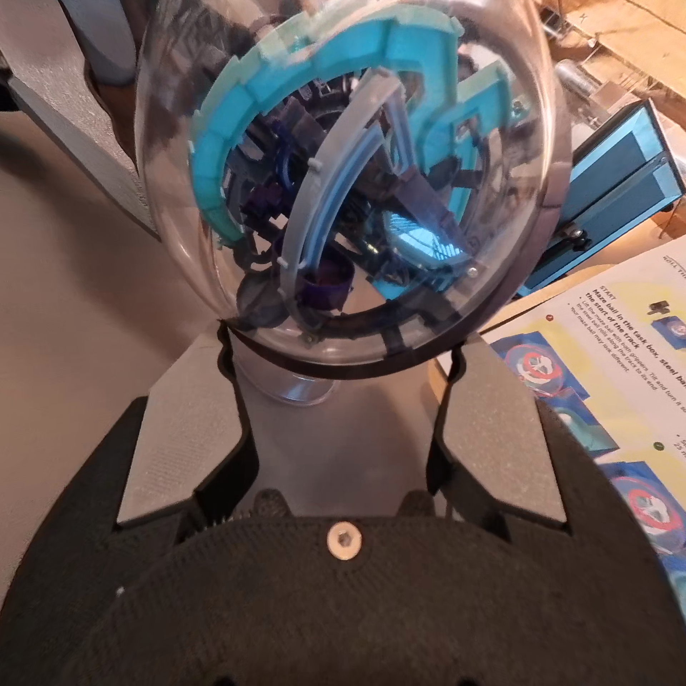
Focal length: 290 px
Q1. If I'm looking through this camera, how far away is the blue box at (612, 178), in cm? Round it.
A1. It's about 50 cm away.

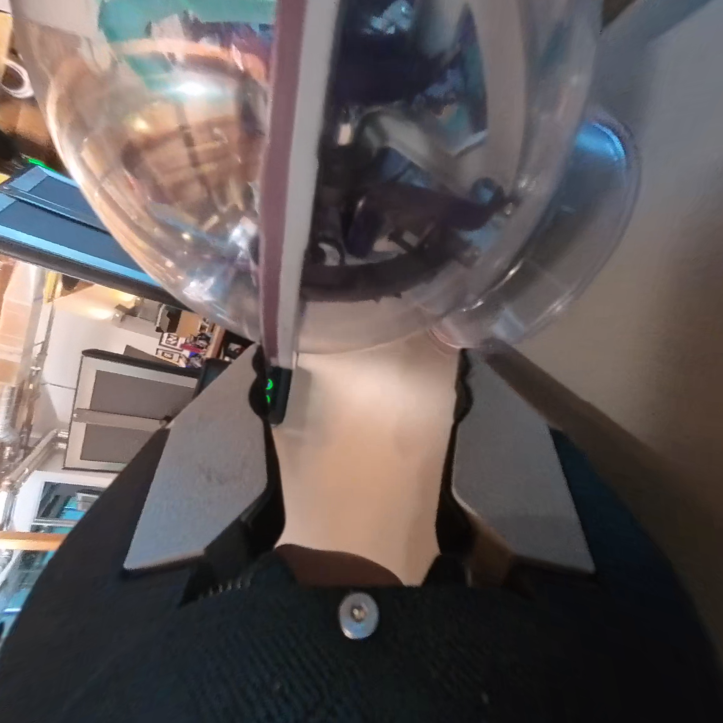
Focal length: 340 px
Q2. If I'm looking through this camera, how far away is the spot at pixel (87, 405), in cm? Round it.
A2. It's about 63 cm away.

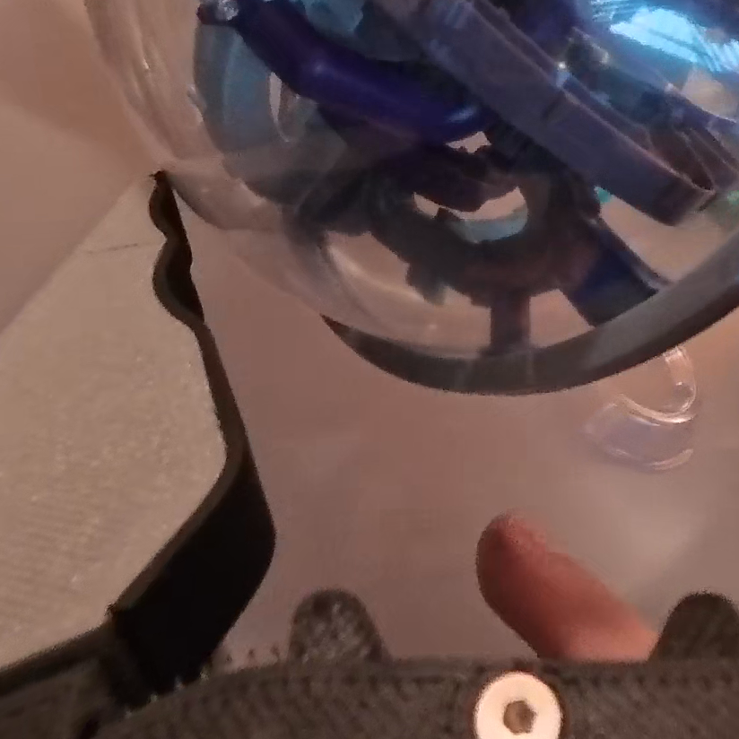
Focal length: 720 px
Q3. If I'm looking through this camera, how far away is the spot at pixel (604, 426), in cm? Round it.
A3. It's about 35 cm away.

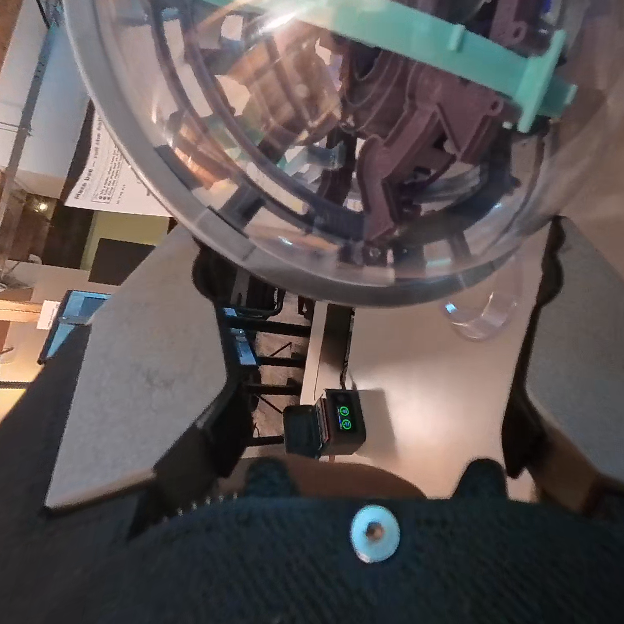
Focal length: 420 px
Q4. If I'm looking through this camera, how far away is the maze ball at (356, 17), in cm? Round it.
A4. It's about 7 cm away.

